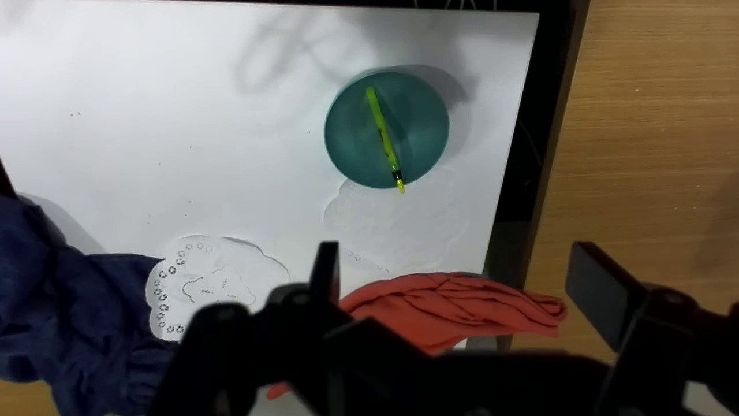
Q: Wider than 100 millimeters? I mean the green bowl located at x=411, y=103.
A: yes
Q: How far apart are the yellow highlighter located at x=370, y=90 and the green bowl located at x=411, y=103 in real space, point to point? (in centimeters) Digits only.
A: 6
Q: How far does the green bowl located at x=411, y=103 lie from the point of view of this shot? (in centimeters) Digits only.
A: 62
